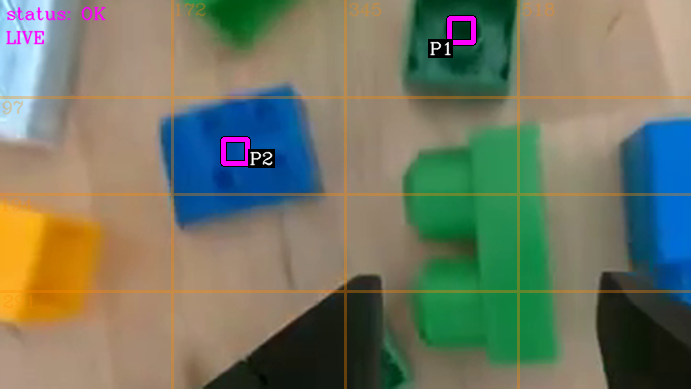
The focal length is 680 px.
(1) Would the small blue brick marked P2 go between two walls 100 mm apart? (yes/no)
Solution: Yes
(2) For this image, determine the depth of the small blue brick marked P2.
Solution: About 195 mm from the camera.
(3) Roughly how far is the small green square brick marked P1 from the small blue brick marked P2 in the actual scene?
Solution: Looks like 74 mm.
